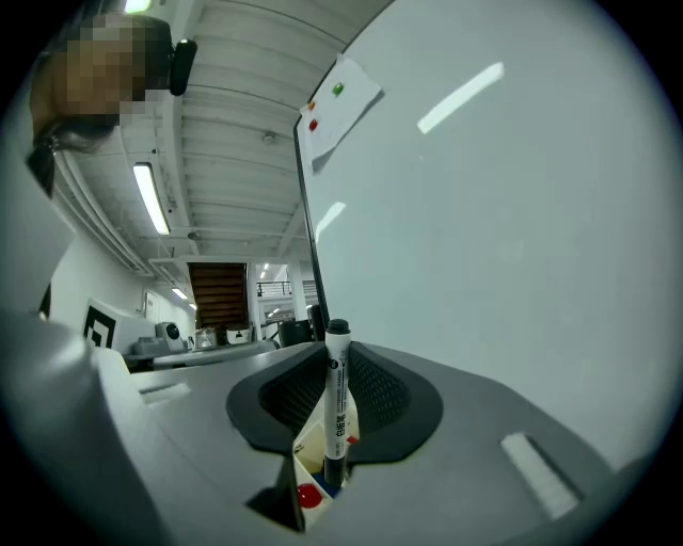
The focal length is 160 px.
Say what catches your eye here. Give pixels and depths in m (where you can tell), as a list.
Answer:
- marker (337,411): 0.099 m
- small cream holder (308,474)
- whiteboard (513,212)

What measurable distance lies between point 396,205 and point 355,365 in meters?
0.15

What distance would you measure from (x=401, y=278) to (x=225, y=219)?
254.0cm

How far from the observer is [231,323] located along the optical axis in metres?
3.02

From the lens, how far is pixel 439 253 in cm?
12.3

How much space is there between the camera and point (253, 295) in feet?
8.64

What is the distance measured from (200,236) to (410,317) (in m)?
2.91

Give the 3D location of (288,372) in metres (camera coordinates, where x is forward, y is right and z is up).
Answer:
(0.069, -0.026, -0.051)

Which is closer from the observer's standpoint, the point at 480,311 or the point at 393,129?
the point at 480,311

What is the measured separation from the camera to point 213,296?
2.81m

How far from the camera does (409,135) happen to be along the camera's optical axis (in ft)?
0.43

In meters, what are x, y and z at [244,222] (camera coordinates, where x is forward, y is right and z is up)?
(2.114, -1.438, 0.686)

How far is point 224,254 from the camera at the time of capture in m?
2.42

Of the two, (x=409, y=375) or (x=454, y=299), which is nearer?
(x=409, y=375)

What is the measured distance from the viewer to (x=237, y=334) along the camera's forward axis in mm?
2636

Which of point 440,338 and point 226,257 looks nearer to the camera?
point 440,338

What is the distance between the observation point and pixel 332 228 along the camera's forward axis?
24.1 cm

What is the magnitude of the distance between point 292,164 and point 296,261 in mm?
1901
